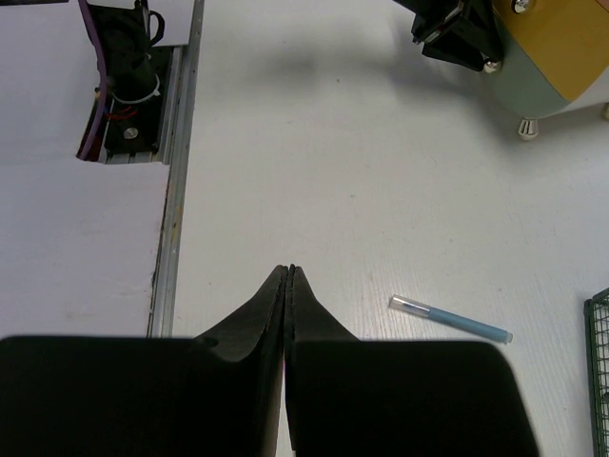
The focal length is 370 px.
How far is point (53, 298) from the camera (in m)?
0.40
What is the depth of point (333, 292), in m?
0.39
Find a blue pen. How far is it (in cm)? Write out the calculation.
Pixel: (406, 305)
Endpoints: (390, 300), (511, 339)
Span in the image = √((511 - 390)² + (339 - 300)²) = 127 px
Physical span ≈ 12.1 cm
Distance = focal length · physical span / span in the image = 370 · 12.1 / 127 = 35.3 cm
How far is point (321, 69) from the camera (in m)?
0.55
